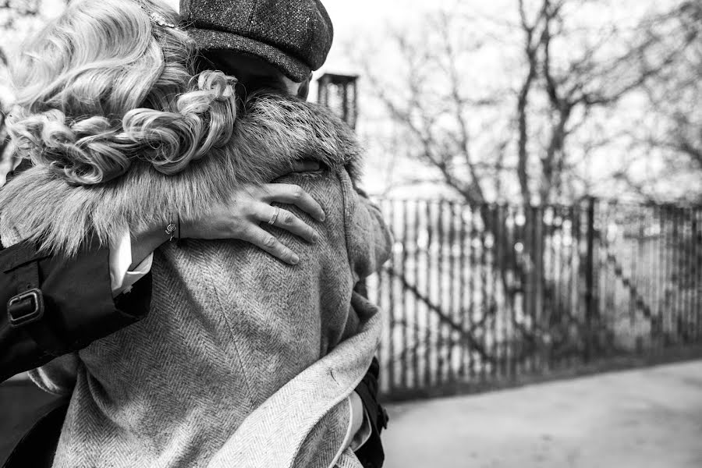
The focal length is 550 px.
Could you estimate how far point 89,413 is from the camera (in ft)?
3.38

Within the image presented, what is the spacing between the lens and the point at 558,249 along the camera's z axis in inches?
239

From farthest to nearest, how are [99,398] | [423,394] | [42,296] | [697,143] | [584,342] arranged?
[697,143] > [584,342] > [423,394] > [99,398] > [42,296]

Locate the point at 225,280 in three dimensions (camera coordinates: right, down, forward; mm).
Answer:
(-220, 81, 963)

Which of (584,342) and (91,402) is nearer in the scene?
(91,402)

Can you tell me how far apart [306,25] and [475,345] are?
16.1ft

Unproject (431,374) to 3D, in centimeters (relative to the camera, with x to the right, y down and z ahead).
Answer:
(82, 144, 560)

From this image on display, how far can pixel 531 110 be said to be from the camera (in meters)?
6.80

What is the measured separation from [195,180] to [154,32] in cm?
26

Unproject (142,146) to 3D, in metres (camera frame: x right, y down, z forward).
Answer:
(-0.34, -0.14, 0.88)

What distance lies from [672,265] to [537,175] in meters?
2.22

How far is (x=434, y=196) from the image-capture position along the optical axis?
21.9 feet

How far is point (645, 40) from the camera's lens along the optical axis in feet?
21.8

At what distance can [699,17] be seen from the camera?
7090 millimetres

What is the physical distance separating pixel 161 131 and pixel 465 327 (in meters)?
5.12

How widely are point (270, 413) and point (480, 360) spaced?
4.95 m

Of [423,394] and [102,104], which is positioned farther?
[423,394]

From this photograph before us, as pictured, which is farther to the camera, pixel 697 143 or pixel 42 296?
pixel 697 143

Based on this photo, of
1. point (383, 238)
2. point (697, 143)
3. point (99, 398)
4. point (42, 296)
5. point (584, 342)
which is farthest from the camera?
point (697, 143)

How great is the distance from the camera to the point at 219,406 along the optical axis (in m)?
0.99

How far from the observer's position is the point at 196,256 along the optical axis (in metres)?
0.97

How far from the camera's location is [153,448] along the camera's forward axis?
990 mm

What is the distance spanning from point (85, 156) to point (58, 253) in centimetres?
17
